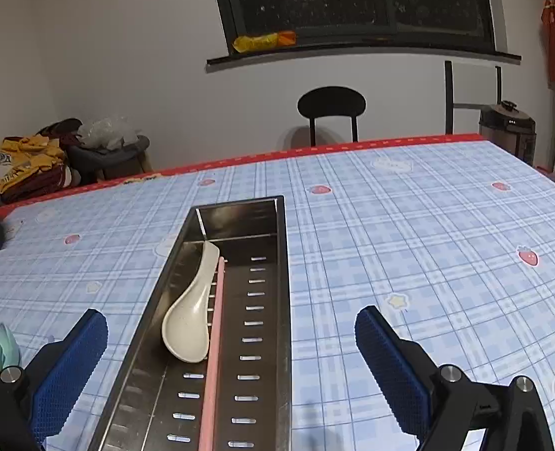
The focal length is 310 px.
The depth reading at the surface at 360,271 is 10 inches.
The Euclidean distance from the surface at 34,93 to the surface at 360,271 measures 56 inches.
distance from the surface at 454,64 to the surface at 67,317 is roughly 62 inches
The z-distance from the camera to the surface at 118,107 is 44 inches.
